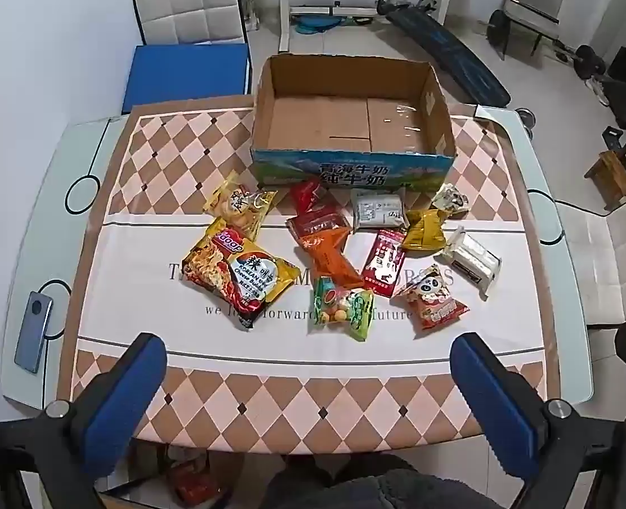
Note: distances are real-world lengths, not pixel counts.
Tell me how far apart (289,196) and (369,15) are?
201.1cm

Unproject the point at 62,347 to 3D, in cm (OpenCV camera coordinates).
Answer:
(-42.4, 16.7, 45.9)

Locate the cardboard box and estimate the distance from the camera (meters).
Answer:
[350, 166], 0.519 meters

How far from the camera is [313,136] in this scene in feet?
2.034

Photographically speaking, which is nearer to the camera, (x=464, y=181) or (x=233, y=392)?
(x=233, y=392)

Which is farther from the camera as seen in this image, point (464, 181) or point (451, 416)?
point (464, 181)

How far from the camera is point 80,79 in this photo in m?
0.760

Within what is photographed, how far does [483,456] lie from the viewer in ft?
3.035

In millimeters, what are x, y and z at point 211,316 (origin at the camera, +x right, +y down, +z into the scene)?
(-152, 94, 496)

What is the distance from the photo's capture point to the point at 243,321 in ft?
1.608

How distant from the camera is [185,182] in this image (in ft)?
1.924

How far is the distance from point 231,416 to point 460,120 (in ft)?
2.311

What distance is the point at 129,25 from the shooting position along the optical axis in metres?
0.945

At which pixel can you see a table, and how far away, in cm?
[40,245], 54.4 cm

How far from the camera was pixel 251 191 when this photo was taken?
575mm

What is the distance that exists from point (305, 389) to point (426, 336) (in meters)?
0.193

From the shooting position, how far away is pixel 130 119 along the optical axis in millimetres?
650

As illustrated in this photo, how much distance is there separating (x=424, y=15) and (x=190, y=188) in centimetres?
196.0
